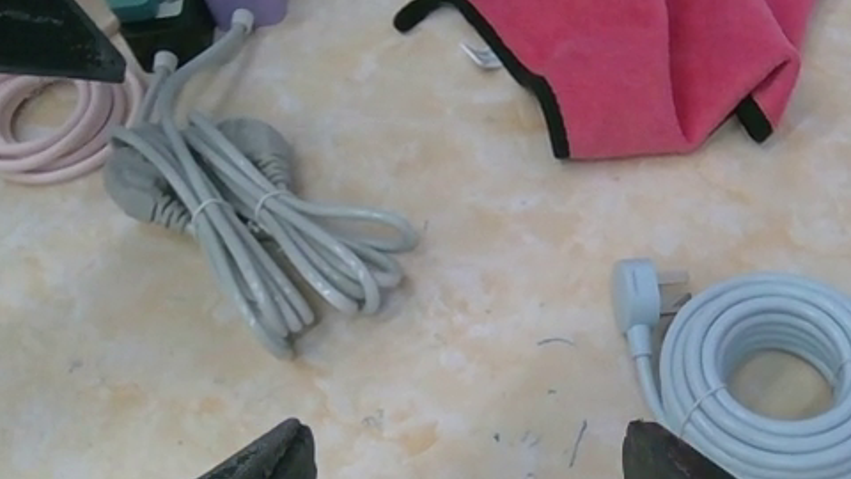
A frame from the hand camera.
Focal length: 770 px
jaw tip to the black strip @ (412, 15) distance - 43 cm
